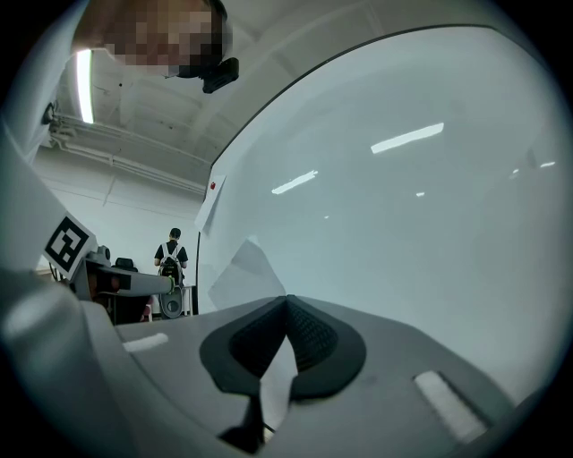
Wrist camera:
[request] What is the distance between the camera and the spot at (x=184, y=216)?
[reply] Depth: 2.75 meters.
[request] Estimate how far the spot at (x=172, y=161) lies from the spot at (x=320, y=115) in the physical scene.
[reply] Around 3.59 meters.
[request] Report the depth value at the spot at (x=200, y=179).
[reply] About 2.76 meters from the camera.
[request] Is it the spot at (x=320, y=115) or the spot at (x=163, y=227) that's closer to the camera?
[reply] The spot at (x=320, y=115) is the nearer one.
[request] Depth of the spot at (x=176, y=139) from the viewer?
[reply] Roughly 2.20 meters from the viewpoint.
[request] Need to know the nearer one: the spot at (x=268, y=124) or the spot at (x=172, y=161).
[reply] The spot at (x=268, y=124), I think.
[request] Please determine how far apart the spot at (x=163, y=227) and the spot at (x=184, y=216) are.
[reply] About 0.56 meters, straight-line.
